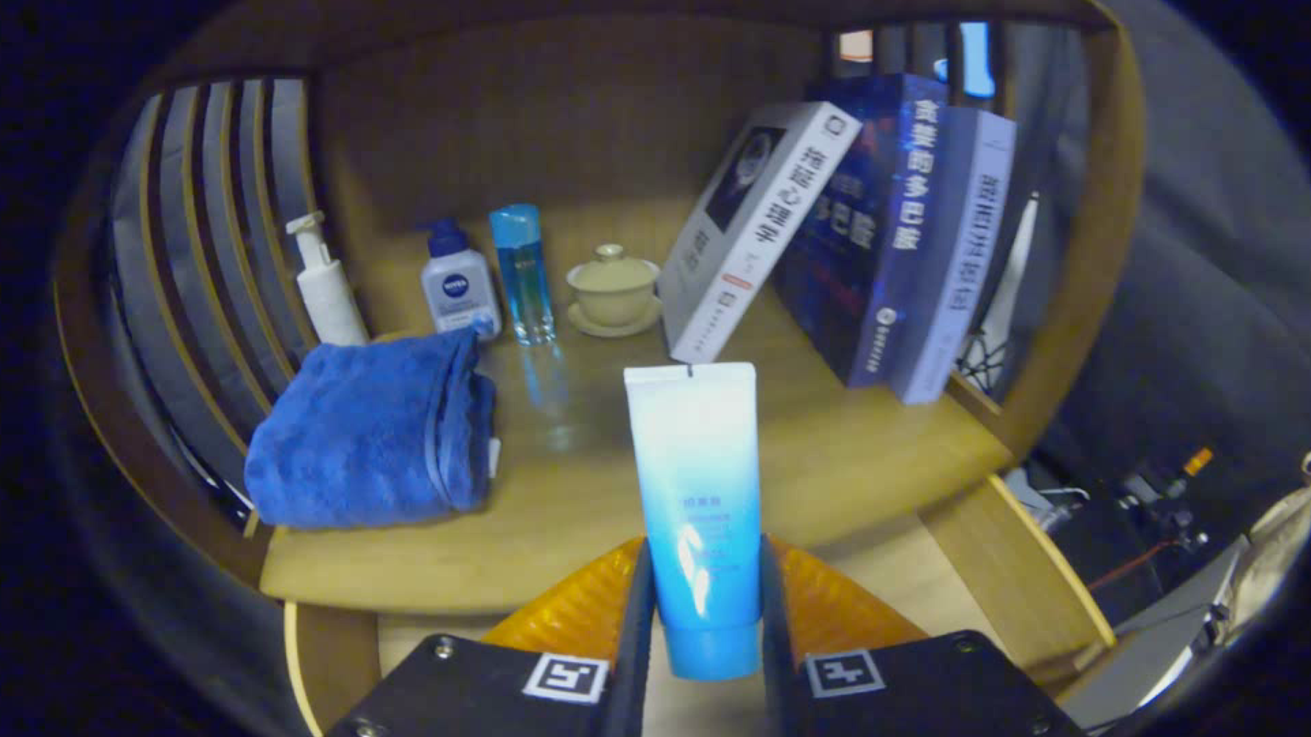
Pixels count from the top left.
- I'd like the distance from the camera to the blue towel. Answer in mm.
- about 198 mm
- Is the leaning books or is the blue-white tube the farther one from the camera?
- the leaning books
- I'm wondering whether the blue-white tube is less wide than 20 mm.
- no
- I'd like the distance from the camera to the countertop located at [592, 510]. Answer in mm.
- about 241 mm
